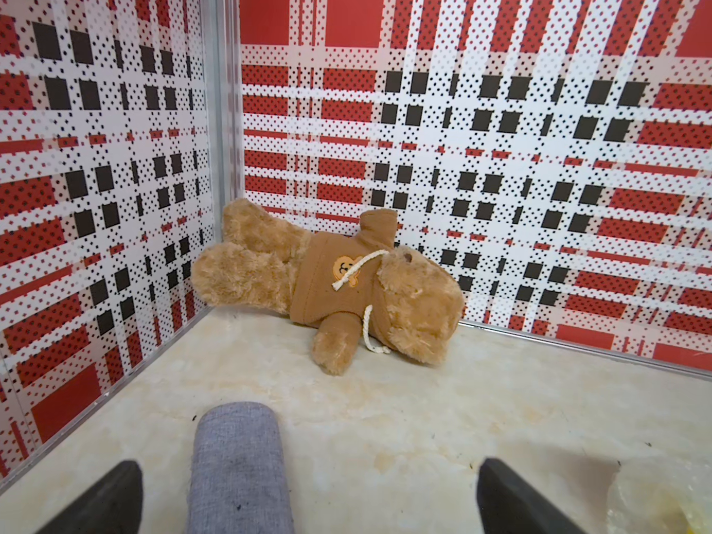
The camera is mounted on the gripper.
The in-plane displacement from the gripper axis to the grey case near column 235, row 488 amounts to 4.5 cm to the left and 11.7 cm down.
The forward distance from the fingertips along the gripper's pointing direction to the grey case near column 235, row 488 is 7.6 cm.
